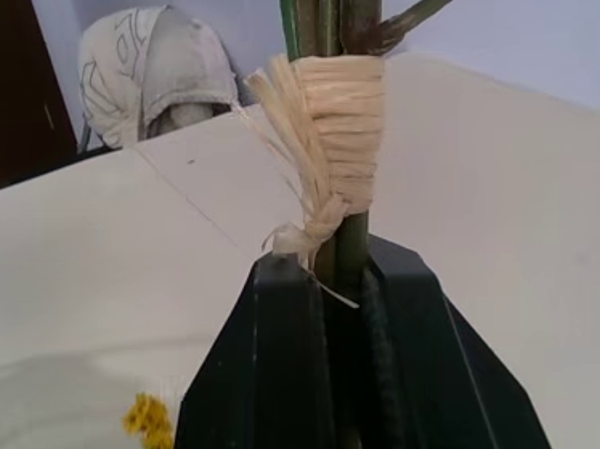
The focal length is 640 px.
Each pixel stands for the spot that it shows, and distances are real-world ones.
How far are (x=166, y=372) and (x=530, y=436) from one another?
0.347 m

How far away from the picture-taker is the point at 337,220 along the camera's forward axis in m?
0.084

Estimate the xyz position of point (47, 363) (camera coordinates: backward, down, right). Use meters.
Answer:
(-0.408, 0.090, -0.165)

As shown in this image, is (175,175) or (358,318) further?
(175,175)

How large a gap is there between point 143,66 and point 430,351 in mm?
1286

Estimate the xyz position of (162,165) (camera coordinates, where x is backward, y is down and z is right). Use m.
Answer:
(-0.672, -0.063, -0.146)

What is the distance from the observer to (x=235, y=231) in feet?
1.739

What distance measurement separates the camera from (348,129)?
83 mm

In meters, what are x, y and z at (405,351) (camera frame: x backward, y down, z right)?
(-0.068, 0.014, 0.011)

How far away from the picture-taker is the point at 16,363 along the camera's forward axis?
0.411m

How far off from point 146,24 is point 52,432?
3.508 ft

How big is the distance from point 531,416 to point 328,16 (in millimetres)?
54

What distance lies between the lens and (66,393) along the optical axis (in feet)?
1.250

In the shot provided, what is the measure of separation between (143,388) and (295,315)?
33.0 cm

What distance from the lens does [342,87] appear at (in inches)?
3.26

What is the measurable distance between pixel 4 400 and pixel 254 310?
1.207 feet

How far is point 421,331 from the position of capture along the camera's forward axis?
7.0 cm

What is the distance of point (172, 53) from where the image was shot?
120.2 centimetres

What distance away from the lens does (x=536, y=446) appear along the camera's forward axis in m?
0.062
